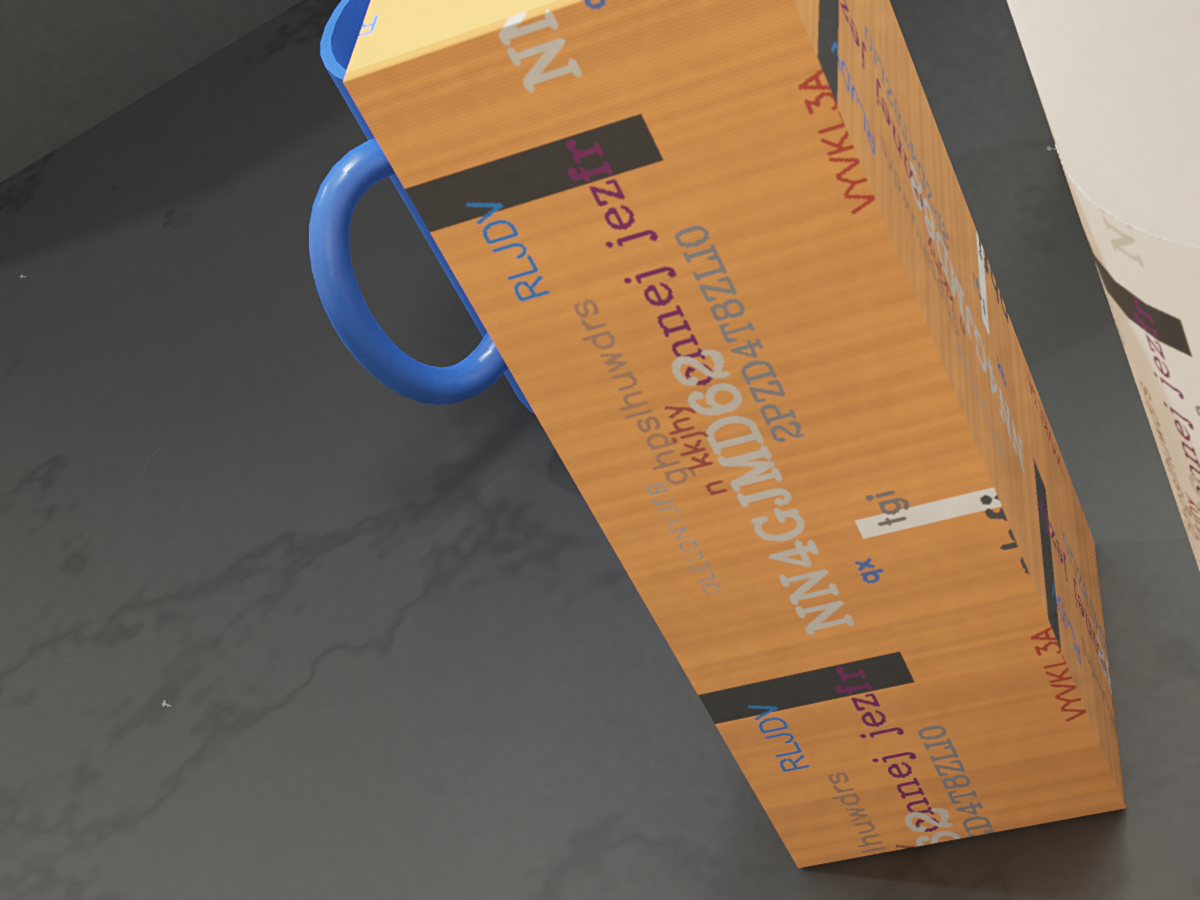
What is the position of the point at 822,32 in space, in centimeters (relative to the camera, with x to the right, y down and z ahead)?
(3.3, -6.1, 30.4)

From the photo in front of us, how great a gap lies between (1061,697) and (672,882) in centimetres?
9.8

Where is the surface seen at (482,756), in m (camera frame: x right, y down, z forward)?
(-0.027, 0.071, 0.484)

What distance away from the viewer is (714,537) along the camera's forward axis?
36.1 cm

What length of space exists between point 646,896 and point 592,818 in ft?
0.09

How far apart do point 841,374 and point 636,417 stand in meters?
0.04

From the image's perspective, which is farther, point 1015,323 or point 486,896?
point 1015,323

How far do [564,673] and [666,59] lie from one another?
0.736 ft

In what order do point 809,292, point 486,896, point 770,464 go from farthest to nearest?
point 486,896, point 770,464, point 809,292

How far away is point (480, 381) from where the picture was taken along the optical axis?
54.8 cm

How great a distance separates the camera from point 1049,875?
39.6cm

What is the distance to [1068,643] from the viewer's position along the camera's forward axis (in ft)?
1.25

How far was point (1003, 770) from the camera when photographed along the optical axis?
39.5cm

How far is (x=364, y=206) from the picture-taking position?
0.70 metres

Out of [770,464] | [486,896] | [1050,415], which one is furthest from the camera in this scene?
[1050,415]

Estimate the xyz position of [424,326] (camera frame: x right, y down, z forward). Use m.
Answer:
(-0.053, -0.038, 0.633)

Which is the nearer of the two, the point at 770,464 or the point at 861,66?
the point at 861,66

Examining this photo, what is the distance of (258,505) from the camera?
599mm

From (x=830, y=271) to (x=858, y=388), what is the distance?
24 mm

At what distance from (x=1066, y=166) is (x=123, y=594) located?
0.38 m

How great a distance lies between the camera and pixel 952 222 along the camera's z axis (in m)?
0.38

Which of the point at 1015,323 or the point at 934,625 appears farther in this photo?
the point at 1015,323

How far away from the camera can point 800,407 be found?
33.9cm
